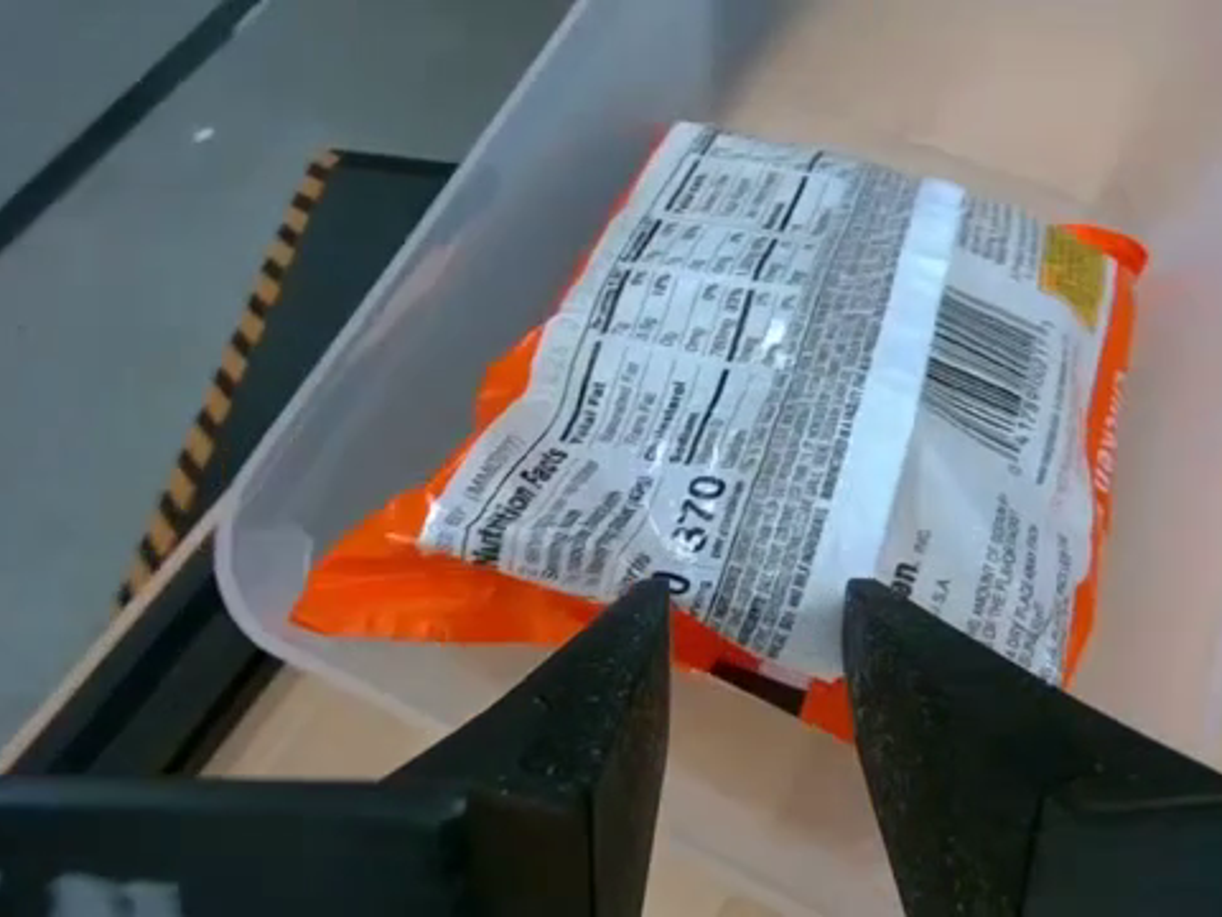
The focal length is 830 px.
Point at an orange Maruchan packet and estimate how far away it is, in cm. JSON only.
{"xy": [798, 411], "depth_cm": 12.4}
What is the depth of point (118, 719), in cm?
15.8
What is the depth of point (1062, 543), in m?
0.126
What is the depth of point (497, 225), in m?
0.151
